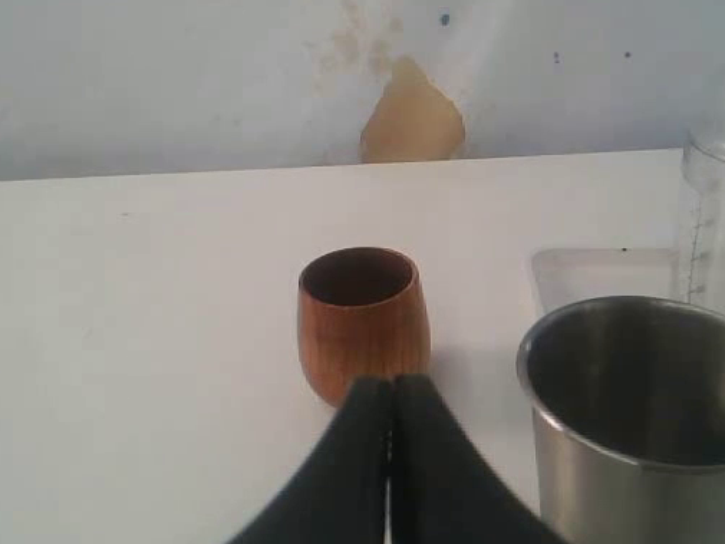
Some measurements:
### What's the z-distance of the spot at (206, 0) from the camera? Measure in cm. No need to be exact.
It's 63 cm away.

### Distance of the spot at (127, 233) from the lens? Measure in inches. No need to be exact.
The depth is 24 in.

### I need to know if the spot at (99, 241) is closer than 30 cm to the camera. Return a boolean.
False

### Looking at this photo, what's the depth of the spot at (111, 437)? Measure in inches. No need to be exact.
I'd estimate 16 in.

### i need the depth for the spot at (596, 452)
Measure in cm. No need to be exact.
It's about 24 cm away.

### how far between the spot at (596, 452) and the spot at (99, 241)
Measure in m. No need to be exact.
They're about 0.48 m apart.

